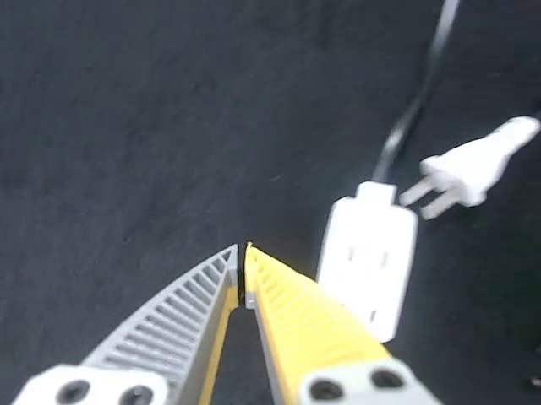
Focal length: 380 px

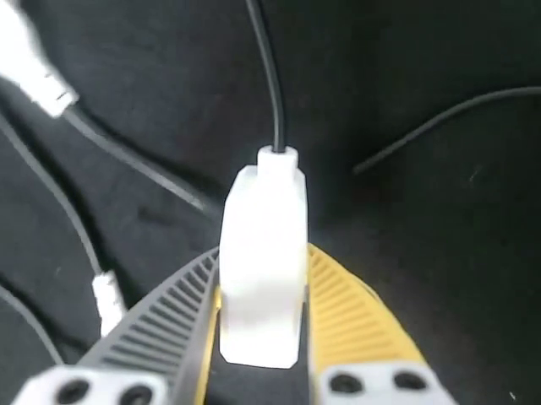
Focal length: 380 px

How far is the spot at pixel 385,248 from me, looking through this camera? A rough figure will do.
5 inches

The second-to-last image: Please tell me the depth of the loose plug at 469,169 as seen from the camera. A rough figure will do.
5 inches

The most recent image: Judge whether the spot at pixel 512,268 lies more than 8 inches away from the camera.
nope

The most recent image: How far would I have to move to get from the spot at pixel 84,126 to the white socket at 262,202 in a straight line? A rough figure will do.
3 inches

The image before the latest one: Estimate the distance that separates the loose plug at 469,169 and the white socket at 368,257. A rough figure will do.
2 inches

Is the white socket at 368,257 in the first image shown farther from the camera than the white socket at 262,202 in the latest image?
yep

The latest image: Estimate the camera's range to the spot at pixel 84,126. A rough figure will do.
5 inches

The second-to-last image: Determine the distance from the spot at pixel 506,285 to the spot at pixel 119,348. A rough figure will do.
6 inches

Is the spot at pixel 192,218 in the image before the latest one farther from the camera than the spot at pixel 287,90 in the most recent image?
yep

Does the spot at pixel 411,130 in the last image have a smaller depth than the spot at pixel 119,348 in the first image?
nope

